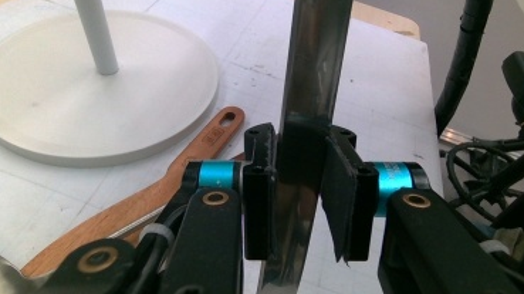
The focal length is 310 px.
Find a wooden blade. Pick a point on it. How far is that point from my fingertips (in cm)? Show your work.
Where the fingertips would meet: pixel (293, 155), depth: about 11.4 cm
Wooden blade: pixel (125, 212), depth: about 21.5 cm
Forward = object depth - fingertip depth = 21.5 - 11.4 = 10.1 cm
Right of the fingertips: about -10.8 cm
Down from the fingertips: about 4.7 cm
Distance = sqrt(forward^2 + right^2 + down^2) = sqrt(10.1^2 + (-10.8)^2 + 4.7^2) = 15.5 cm
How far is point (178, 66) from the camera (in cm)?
31.3
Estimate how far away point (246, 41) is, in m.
0.380
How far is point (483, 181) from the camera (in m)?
1.042
